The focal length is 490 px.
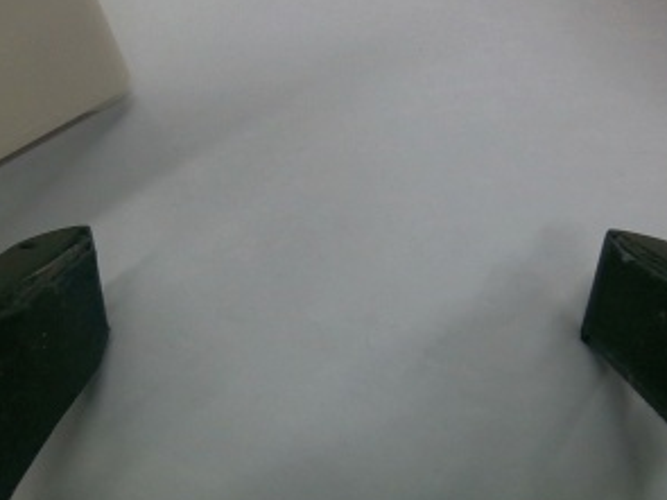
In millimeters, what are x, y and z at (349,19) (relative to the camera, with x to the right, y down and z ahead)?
(4, -61, 130)

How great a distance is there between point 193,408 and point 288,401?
16 millimetres

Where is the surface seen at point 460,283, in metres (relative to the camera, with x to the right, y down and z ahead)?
(0.026, 0.007, 0.101)

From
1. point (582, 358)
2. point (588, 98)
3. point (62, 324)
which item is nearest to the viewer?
point (62, 324)

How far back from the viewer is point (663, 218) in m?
0.102

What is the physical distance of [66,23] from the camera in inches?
3.70

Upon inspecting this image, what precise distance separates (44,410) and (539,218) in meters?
0.092

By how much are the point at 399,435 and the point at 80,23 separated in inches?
3.91

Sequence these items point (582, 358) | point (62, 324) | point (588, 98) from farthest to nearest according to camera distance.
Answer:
point (588, 98)
point (582, 358)
point (62, 324)

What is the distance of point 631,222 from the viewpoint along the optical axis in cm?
10.1

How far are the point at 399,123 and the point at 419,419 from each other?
67 millimetres

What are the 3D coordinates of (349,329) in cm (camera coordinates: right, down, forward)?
(0.3, 1.4, 8.7)

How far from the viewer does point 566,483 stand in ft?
0.283

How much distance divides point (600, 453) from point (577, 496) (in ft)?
0.035

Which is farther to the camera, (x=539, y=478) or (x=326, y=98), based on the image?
(x=326, y=98)

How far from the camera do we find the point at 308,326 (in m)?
0.087

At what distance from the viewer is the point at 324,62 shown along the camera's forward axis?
0.124m

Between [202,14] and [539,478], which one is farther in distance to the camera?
[202,14]

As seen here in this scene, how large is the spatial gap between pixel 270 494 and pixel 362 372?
0.080 feet

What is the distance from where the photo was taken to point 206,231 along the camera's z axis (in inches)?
3.76

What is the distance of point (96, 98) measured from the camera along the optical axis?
0.337 ft

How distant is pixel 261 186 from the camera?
0.355 ft

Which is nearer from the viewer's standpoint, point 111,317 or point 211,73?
point 111,317
